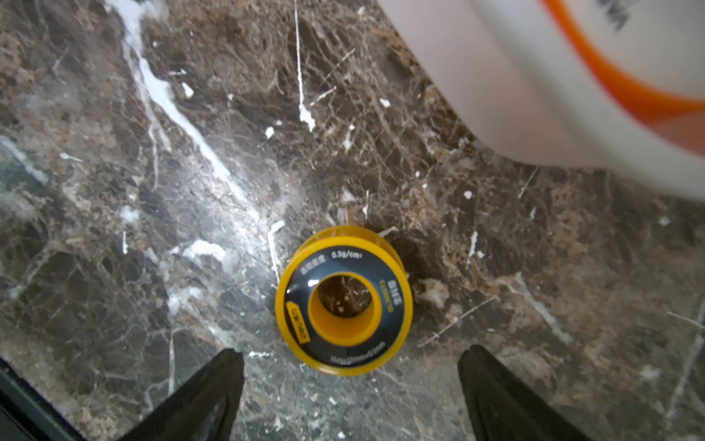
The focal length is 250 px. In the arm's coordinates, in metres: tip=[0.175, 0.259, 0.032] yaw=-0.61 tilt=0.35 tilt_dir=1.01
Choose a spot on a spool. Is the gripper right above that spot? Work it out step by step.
Spool: at (343, 346)
Going straight down, the gripper lands at: (353, 352)
Gap right in the image ≈ -0.004 m
Gap up in the image ≈ 0.002 m
Image right, in the arm's axes = (cos(yaw), sin(yaw)) = (cos(-0.61), sin(-0.61)) = (0.820, -0.573)
Image up, in the arm's axes = (-sin(yaw), cos(yaw)) = (0.573, 0.820)
Move = gap right × image right + gap up × image up = -0.004 × (0.820, -0.573) + 0.002 × (0.573, 0.820) = (-0.002, 0.004) m
Target = tip + move = (0.175, 0.259) + (-0.002, 0.004) = (0.173, 0.263) m
Length of the move = √((-0.002)² + 0.004²) = 0.004 m
Lined up (within 0.02 m)? 0.004 < 0.02, so yes
